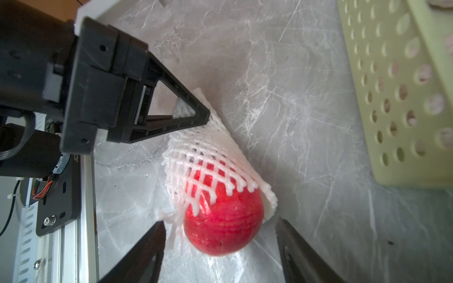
the green basket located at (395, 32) side relative to gripper (left/right)	right
the red apple lateral offset from jaws	right by 0.2 cm
gripper-frame up/down to the red apple	up by 0.2 cm
